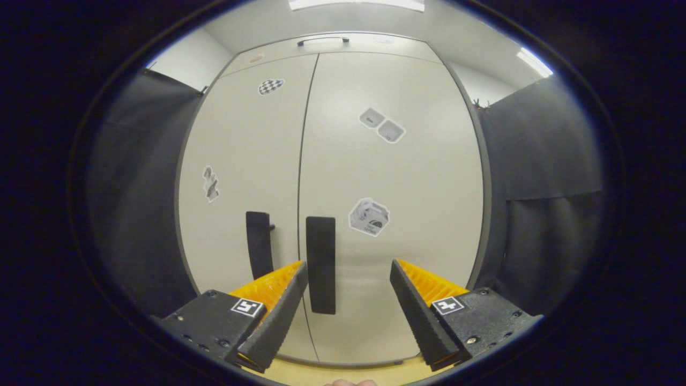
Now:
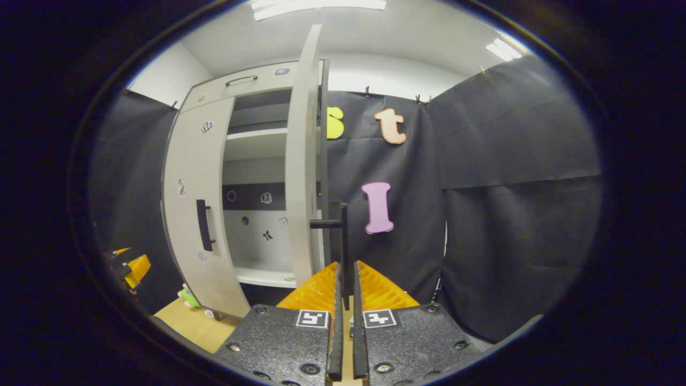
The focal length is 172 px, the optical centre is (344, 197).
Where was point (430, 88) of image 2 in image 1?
[484, 93]
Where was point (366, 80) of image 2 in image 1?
hidden
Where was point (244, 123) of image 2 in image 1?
hidden
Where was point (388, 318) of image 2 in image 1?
on the gripper
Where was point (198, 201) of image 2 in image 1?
[250, 214]
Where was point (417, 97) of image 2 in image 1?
[476, 102]
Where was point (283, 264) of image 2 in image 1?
hidden
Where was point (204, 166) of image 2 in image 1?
[265, 147]
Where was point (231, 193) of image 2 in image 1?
hidden
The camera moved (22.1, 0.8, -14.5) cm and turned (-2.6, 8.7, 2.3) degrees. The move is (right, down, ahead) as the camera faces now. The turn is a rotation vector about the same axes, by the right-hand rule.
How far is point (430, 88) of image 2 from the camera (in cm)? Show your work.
Match in image 1: (484, 93)
Lens distortion: too large to triangulate
Depth ≈ 94.0 cm
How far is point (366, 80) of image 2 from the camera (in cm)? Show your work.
Match in image 1: hidden, so can't triangulate
Depth ≈ 93.5 cm
